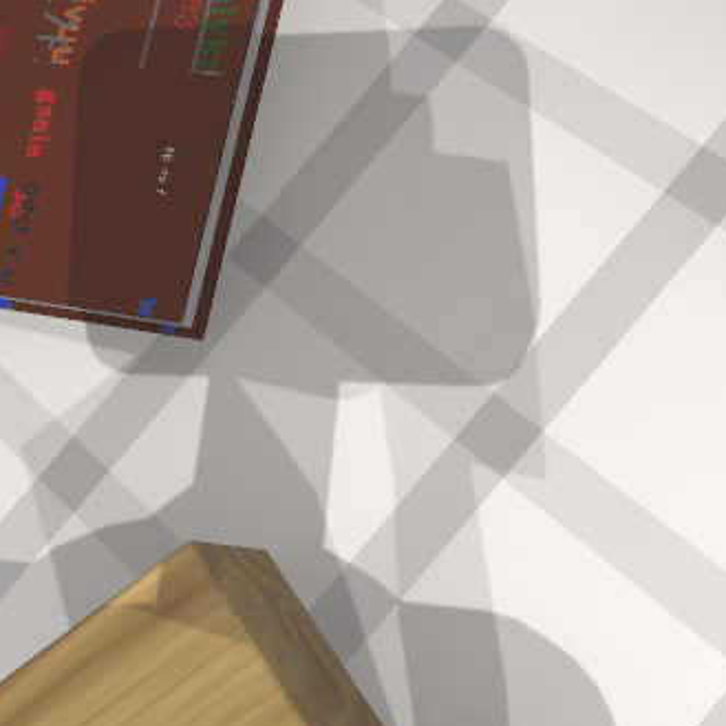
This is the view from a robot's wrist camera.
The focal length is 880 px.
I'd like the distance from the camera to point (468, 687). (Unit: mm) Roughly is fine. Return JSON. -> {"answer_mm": 118}
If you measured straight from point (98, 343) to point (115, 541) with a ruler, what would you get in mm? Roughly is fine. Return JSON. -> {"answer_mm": 32}
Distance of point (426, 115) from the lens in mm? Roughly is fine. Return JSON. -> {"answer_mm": 139}
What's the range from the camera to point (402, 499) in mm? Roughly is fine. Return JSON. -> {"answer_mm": 125}
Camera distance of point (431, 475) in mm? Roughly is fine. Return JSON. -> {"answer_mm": 125}
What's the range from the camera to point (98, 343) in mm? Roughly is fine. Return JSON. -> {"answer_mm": 138}
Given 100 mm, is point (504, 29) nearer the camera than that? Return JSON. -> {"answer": false}
